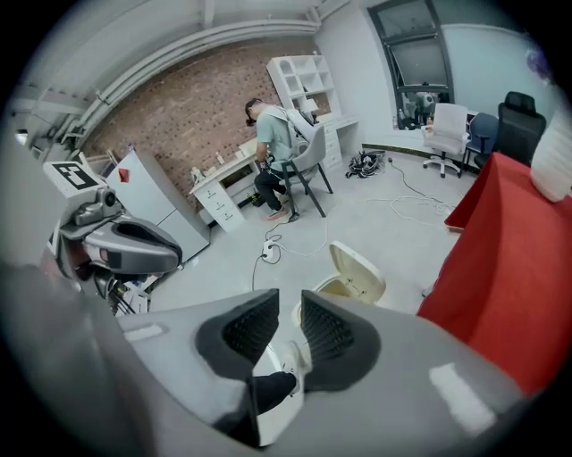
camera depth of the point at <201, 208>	6.6 ft
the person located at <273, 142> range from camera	3.4 ft
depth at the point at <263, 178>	4.2 ft
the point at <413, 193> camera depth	3.6 ft
